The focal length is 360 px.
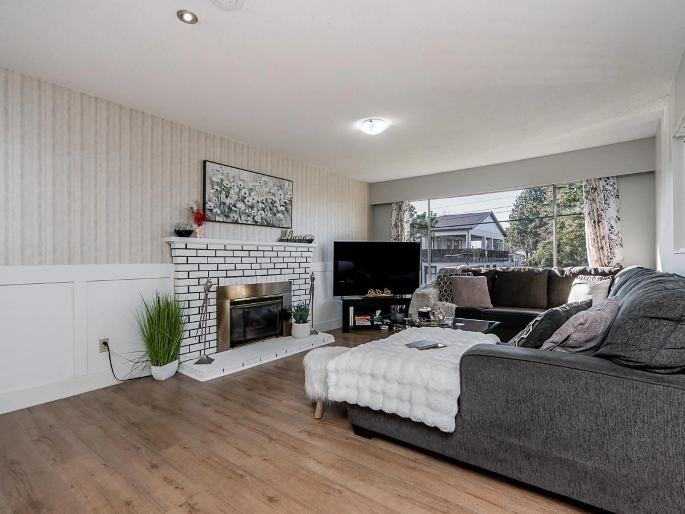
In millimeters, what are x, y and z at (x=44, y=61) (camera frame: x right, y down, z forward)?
(-2068, -1358, 2554)

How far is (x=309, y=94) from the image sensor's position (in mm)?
2976

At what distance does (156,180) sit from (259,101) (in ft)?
4.21

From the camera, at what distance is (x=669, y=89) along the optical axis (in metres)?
2.82

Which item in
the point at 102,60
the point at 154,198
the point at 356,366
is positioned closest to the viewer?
the point at 356,366

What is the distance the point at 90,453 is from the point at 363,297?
3.69m

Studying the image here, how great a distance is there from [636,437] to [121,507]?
6.90ft

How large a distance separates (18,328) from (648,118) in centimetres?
577

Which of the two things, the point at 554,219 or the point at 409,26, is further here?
the point at 554,219

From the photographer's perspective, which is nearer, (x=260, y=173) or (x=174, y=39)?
(x=174, y=39)

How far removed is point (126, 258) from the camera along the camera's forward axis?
10.7 feet

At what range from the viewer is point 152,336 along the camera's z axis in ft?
10.5

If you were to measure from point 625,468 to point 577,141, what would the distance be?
396 cm

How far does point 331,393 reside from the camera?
2.12 m

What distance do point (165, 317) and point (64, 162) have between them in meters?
1.48

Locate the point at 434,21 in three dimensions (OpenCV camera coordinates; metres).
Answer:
(0.54, -1.36, 2.05)

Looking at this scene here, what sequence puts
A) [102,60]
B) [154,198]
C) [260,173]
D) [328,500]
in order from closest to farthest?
[328,500]
[102,60]
[154,198]
[260,173]

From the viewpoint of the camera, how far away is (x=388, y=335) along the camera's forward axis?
479cm

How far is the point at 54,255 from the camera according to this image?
287 cm

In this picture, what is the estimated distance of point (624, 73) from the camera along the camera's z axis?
2613 mm

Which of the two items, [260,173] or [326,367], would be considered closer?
[326,367]

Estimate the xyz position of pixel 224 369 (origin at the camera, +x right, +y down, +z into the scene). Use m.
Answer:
(-1.10, 1.05, 3.37)

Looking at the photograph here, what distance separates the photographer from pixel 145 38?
7.44 ft
